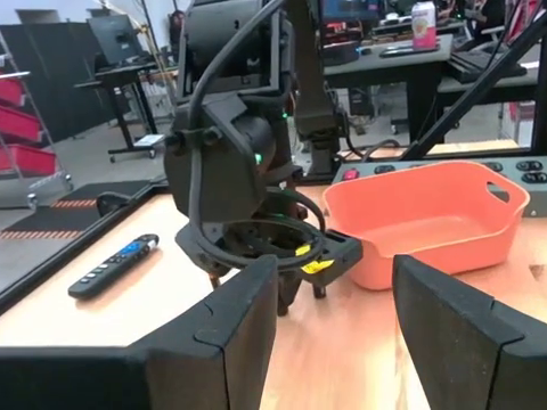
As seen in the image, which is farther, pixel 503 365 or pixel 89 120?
pixel 89 120

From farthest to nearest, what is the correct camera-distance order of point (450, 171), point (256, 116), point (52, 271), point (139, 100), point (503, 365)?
point (139, 100), point (52, 271), point (450, 171), point (256, 116), point (503, 365)

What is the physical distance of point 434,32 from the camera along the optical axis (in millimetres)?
1062

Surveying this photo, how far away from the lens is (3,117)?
3.625m

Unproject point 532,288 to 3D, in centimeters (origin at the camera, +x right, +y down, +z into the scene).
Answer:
(26.7, 8.6, 35.3)

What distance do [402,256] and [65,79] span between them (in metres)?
5.628

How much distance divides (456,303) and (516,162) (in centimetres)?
56.1

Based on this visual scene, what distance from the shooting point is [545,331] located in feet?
0.189

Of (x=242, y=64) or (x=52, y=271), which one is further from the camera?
(x=52, y=271)

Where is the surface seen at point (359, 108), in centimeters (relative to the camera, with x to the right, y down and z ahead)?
(90.8, -101.0, 381.8)

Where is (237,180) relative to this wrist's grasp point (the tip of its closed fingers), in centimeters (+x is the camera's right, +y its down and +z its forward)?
(-4.2, -3.5, 12.0)

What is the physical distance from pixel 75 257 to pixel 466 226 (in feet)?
1.977

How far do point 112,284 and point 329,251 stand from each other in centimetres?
35.8

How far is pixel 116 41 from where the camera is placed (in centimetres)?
450.7

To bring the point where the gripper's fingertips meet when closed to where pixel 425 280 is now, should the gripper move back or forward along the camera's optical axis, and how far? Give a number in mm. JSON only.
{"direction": "back", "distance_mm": 24}

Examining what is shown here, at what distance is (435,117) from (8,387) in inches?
44.63

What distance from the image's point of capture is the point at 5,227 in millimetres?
3520

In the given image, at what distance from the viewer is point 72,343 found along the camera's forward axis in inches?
17.19

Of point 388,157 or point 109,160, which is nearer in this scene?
point 388,157

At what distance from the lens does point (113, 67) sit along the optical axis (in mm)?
4543

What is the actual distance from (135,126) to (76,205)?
2.020m

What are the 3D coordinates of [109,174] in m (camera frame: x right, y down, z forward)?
(-1.822, -0.337, 4.318)

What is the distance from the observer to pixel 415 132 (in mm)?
1063

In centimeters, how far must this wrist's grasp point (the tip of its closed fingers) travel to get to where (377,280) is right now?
30.3

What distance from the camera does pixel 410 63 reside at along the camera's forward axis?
0.982 metres

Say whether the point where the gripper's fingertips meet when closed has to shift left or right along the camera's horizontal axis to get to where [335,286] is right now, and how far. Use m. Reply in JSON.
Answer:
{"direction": "right", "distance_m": 0.053}

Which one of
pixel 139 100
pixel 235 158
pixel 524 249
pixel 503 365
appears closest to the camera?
pixel 503 365
